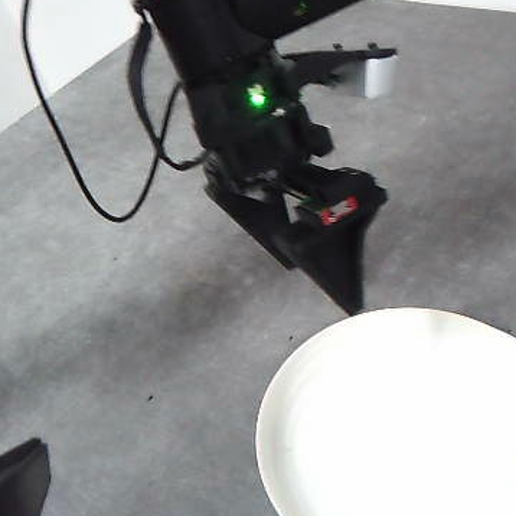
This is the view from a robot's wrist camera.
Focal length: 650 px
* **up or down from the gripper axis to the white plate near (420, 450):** down
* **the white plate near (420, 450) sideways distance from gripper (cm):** right: 8.8
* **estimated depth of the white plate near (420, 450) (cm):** 43.1
